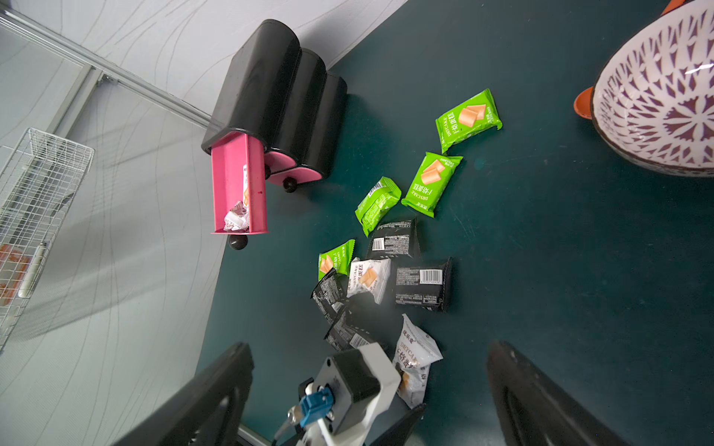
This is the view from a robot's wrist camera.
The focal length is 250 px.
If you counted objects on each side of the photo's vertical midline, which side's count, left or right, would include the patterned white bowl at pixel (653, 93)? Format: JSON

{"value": "right"}

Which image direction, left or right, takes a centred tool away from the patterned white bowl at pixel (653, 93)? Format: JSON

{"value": "left"}

